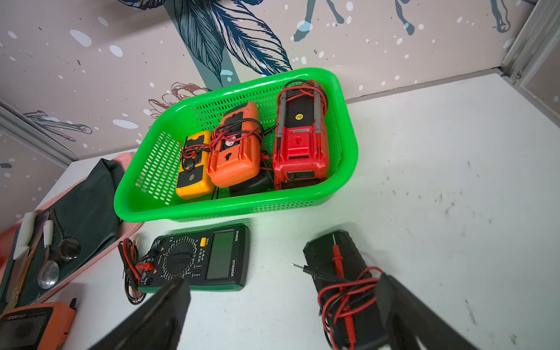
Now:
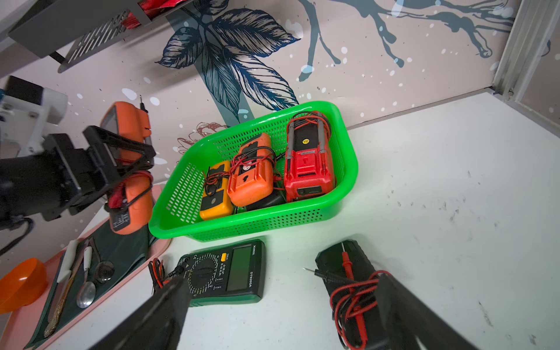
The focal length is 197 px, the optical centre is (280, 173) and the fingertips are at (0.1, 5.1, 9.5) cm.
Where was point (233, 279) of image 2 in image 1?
[214, 267]
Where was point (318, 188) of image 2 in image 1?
[311, 173]
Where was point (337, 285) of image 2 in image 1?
[327, 283]
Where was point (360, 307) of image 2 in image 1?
[351, 308]
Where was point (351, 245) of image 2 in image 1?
[342, 237]
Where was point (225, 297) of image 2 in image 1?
[205, 285]
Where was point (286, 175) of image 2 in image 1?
[275, 157]
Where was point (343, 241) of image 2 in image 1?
[333, 232]
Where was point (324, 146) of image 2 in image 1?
[321, 124]
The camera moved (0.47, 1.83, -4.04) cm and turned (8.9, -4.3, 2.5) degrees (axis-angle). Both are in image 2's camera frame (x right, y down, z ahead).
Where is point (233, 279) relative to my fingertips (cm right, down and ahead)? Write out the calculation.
Same point in image 1: (214, 267)
Lens distortion: small
Corrected for the turn = (214, 267) rotated by (-8.9, 4.3, -2.5) degrees = (230, 308)
Disparity in y = 308 - 279 = 29 px
Pixels from centre = 308 - 173 = 135 px
Depth = (focal length · move down - pixels from centre · move ahead) / disparity = (197 · 1.83 - 135 · (-4.04)) / 29 = (360.51 - (-545.4)) / 29 = 905.91 / 29 = 31.2 cm
Right of the camera ≈ -7.5 cm
Down from the camera ≈ 15.8 cm
From the fingertips = (right, down, depth) - fingertips = (-7.5, 15.8, 31.2) - (0.1, 5.1, 9.5) = (-7.6, 10.7, 21.7) cm
Would the fingertips close on that exact spot? no
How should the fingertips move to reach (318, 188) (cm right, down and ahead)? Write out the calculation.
Same point in image 1: (311, 173)
Lens distortion: small, but non-square pixels can throw off triangulation
Depth by eye ≈ 30.7 cm
Right of the camera = (x - centre x) · depth / focal length = (318 - 280) · 30.7 / 197 = 5.9 cm
Down from the camera = (y - centre y) · depth / focal length = (188 - 173) · 30.7 / 197 = 2.3 cm
From the fingertips = (right, down, depth) - fingertips = (5.9, 2.3, 30.7) - (0.1, 5.1, 9.5) = (5.8, -2.8, 21.2) cm
Would the fingertips close on that exact spot? no
